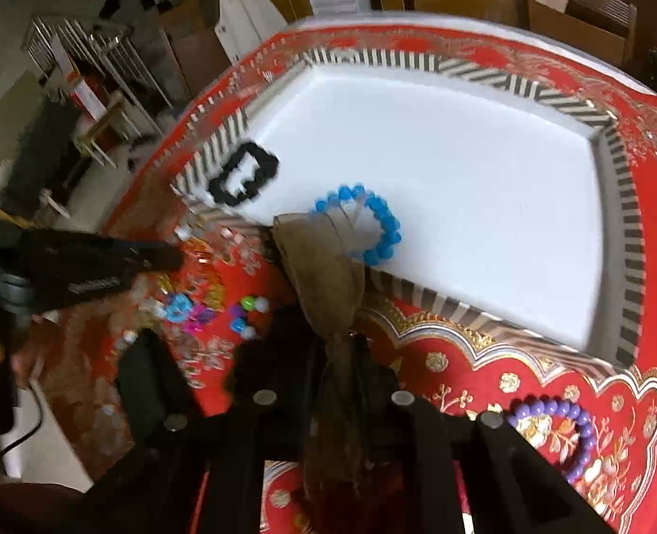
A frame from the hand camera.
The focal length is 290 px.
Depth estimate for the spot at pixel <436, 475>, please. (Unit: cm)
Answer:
around 4.6 cm
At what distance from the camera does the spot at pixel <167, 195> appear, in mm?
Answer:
around 265 mm
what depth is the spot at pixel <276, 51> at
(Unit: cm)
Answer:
around 38.1 cm
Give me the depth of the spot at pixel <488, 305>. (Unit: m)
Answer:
around 0.148 m
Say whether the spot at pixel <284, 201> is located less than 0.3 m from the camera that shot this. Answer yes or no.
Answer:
yes
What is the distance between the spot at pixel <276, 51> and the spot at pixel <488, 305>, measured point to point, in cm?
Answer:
around 48.0 cm
